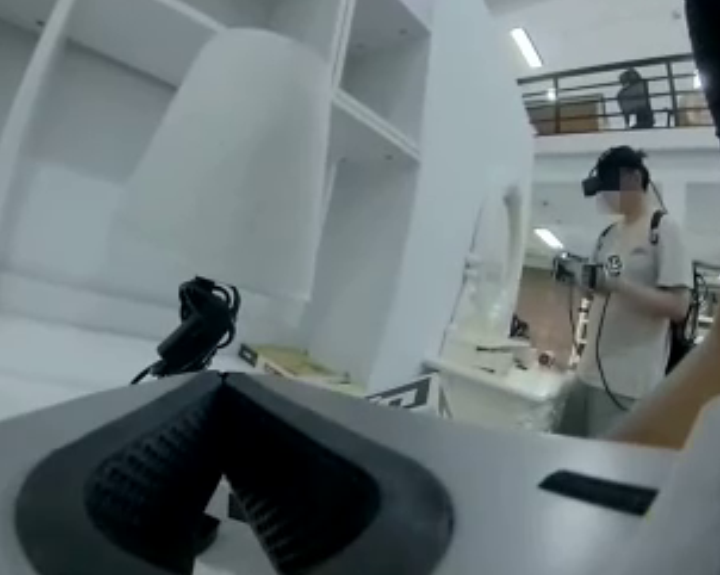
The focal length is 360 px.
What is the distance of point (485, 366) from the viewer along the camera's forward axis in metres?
1.480

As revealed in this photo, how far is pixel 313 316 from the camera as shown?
2.964 feet

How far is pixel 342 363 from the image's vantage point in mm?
846

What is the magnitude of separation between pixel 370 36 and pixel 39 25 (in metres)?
0.729

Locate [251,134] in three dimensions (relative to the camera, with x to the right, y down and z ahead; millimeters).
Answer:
(-60, -90, 194)

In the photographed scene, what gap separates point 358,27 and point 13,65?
74.4 cm

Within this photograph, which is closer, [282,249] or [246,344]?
[282,249]

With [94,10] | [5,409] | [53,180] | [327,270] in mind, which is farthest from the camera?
[327,270]

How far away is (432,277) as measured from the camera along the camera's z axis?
135.0cm

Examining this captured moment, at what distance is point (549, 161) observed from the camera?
3.839 metres

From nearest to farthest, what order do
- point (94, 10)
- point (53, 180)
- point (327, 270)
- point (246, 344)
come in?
point (94, 10), point (53, 180), point (246, 344), point (327, 270)

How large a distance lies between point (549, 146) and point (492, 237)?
9.151ft

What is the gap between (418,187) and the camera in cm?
77.6

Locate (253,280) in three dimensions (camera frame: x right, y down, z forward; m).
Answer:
(-0.059, -0.003, 0.203)

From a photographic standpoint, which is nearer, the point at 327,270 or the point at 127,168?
the point at 127,168

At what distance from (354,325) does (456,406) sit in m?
0.824

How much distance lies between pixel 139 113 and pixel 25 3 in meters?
0.274

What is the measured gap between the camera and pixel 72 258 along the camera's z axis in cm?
47.5

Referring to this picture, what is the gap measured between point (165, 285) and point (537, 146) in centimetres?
428.7

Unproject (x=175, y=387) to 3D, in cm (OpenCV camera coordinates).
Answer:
(-5.0, 3.1, 9.5)

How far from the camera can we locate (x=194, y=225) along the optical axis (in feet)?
0.603

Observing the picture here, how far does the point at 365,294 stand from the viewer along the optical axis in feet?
2.705

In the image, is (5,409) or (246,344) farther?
(246,344)
